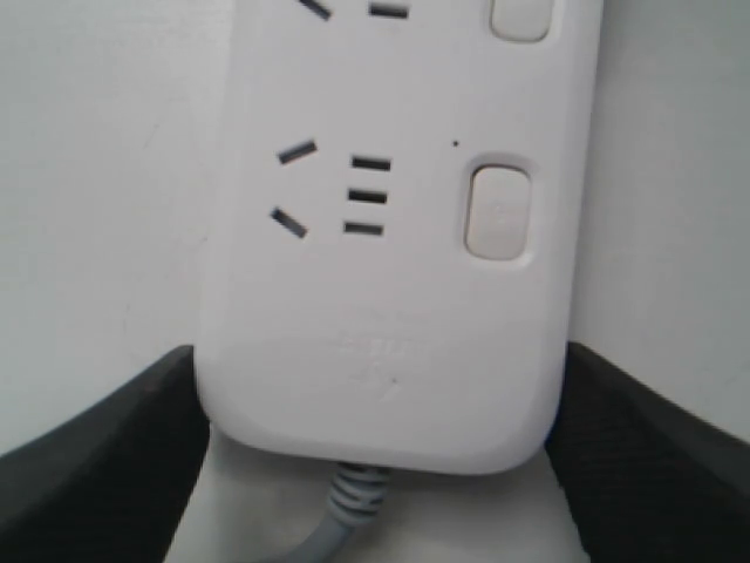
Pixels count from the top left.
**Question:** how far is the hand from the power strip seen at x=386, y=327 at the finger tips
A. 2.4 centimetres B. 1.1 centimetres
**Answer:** A

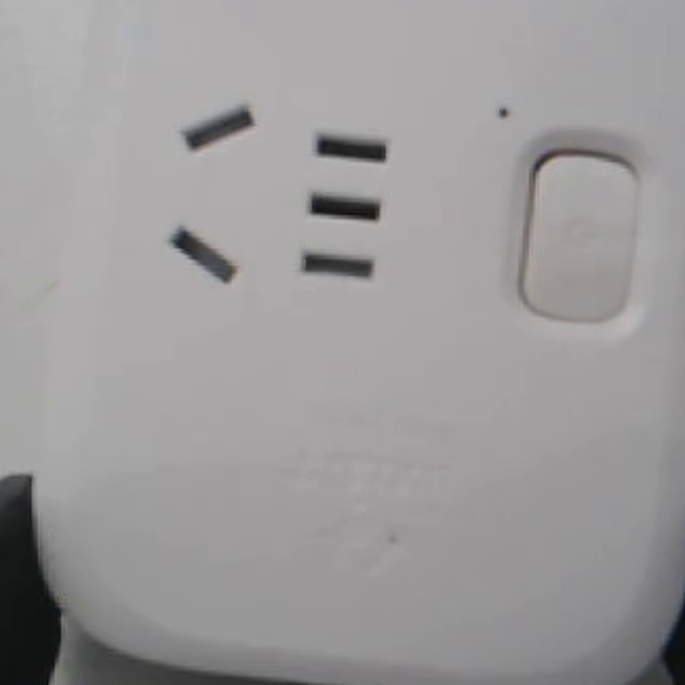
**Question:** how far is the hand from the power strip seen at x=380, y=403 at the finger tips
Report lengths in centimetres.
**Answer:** 2.7 centimetres

